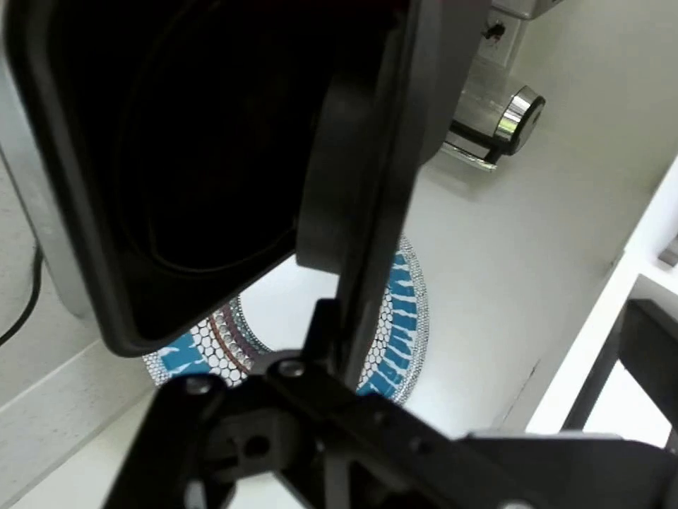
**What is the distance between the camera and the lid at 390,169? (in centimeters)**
Maybe 12.8cm.

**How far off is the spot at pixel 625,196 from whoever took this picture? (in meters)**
Its depth is about 1.085m.

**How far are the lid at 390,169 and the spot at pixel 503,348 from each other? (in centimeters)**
Close to 76.0cm.

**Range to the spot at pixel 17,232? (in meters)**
About 0.559m.

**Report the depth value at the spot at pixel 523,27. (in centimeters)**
The depth is 112.3cm.

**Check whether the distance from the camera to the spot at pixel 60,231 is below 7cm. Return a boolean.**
false

